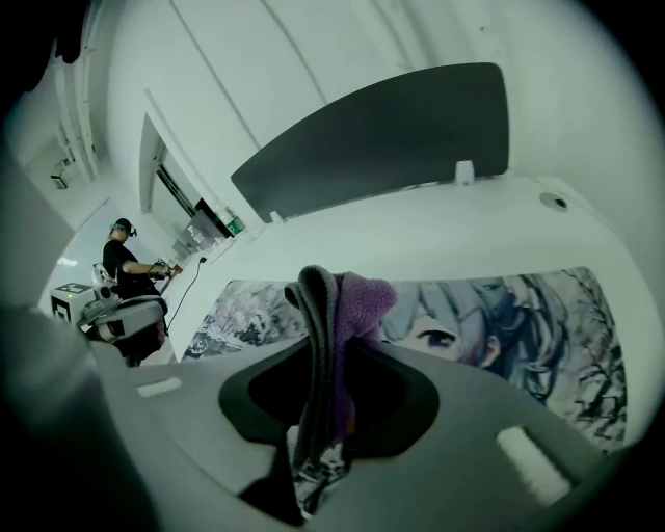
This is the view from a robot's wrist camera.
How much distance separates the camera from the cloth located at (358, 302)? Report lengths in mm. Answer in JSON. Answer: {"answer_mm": 98}
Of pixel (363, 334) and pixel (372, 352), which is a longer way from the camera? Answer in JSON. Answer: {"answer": "pixel (363, 334)"}
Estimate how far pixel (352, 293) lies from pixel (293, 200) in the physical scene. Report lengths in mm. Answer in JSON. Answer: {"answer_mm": 470}
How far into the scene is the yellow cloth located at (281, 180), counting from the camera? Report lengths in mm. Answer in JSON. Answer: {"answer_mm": null}
